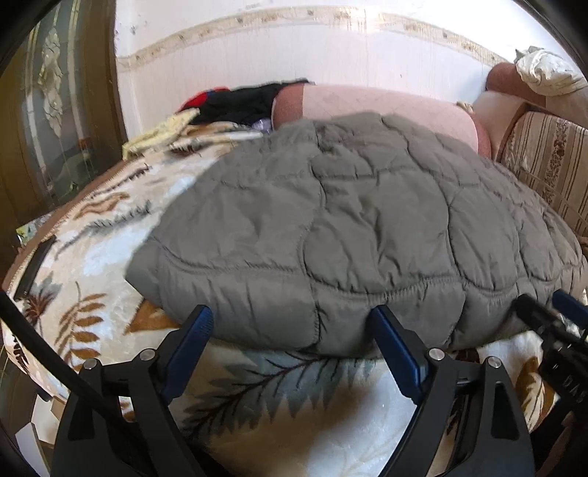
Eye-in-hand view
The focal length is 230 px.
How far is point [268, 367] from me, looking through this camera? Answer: ~5.7 inches
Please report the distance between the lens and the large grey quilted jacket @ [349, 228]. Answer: ~5.2 inches
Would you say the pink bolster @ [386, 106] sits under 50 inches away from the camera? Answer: yes
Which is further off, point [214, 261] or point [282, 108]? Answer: point [282, 108]
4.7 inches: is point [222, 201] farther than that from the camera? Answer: yes
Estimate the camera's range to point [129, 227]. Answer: ~11.4 inches
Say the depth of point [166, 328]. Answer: ~6.4 inches
